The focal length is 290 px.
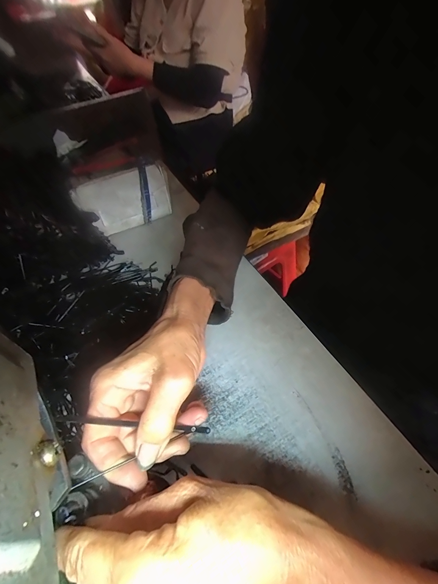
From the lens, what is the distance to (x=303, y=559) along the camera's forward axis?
0.131 meters

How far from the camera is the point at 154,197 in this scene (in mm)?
413

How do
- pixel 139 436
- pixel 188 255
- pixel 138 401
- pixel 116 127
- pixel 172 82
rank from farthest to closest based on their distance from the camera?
pixel 172 82, pixel 116 127, pixel 188 255, pixel 138 401, pixel 139 436

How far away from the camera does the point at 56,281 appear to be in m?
0.367

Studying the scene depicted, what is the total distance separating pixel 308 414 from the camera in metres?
0.252

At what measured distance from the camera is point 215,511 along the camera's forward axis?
0.136 meters

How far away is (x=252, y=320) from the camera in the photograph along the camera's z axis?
314mm

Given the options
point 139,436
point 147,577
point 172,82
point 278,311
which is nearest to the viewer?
point 147,577

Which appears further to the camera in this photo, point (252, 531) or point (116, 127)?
point (116, 127)

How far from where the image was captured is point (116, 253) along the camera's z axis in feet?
1.277

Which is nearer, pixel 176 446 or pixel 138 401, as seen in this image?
pixel 176 446

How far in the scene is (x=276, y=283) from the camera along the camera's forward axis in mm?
1235

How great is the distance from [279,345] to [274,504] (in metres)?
0.160

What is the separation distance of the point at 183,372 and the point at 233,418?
91 mm

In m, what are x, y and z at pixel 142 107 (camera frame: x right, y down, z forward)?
(-0.127, -0.306, 0.481)

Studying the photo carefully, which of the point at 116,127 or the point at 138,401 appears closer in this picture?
the point at 138,401

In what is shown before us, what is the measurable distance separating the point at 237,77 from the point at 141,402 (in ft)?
3.442

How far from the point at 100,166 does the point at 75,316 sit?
0.912 feet

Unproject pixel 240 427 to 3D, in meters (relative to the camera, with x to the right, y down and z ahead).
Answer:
(0.018, 0.117, 0.249)

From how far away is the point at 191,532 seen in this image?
127 mm

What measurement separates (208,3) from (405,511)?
104.1 cm

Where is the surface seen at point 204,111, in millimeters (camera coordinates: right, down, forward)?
(-43, -546, 879)

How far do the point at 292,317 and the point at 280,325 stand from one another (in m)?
0.018
